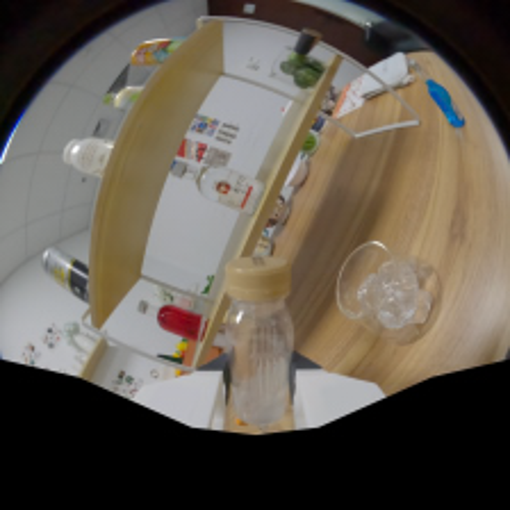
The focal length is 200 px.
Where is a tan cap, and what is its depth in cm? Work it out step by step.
Pixel: (256, 276)
Edges: (226, 278), (290, 278)
Size in the image = 290 - 226 = 64 px
Real size ≈ 3.0 cm
Distance from the camera = focal length * real size / size in the image = 200 * 3.0 / 64 = 9.4 cm
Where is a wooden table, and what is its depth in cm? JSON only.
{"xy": [388, 183], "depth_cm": 22.6}
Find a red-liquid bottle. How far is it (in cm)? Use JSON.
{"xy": [181, 322], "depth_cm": 23.6}
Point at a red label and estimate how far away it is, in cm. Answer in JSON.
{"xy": [221, 183], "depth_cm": 18.3}
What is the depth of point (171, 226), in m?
1.957
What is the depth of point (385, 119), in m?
0.240
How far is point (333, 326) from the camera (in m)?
0.250
